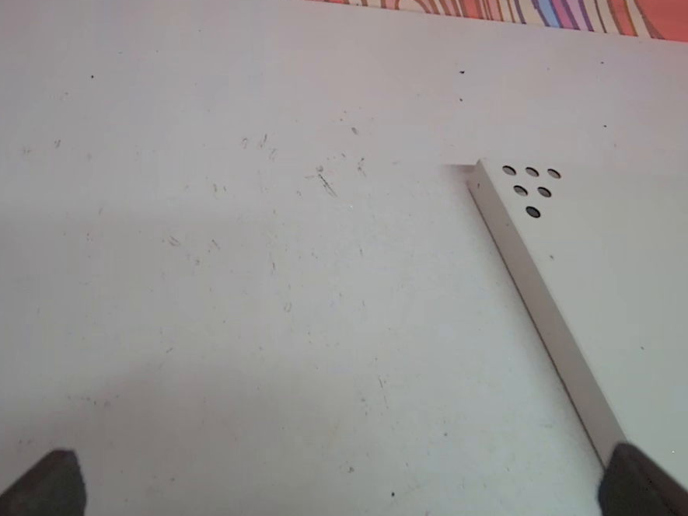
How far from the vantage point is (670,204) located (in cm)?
31.9

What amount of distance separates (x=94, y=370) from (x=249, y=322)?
0.059 m

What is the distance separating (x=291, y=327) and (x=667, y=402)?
154 millimetres

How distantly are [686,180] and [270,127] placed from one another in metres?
0.279

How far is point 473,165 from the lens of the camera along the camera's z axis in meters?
0.321

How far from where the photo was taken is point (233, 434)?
19.2 cm

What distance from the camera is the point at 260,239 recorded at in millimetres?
248

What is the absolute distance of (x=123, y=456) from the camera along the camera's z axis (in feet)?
0.592

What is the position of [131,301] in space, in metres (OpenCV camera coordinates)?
(-0.086, 0.015, 0.214)

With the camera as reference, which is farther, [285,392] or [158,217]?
[158,217]

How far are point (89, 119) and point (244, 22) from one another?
5.90 inches

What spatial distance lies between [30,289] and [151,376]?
62 mm

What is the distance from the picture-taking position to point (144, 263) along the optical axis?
0.742 ft

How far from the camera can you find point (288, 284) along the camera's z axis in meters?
0.236

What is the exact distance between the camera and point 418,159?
0.312m

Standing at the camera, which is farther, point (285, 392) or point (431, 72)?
point (431, 72)

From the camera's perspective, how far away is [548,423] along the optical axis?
0.733ft

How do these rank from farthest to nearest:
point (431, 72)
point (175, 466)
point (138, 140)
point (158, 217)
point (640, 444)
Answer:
1. point (431, 72)
2. point (138, 140)
3. point (158, 217)
4. point (640, 444)
5. point (175, 466)

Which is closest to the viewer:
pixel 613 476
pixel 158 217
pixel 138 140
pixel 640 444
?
pixel 613 476

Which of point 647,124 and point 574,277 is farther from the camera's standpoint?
point 647,124

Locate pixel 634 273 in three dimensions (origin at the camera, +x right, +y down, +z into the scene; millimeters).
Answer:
(144, 5, 267)

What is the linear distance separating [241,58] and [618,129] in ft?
0.922

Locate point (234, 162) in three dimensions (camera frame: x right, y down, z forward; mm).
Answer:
(-59, -50, 278)
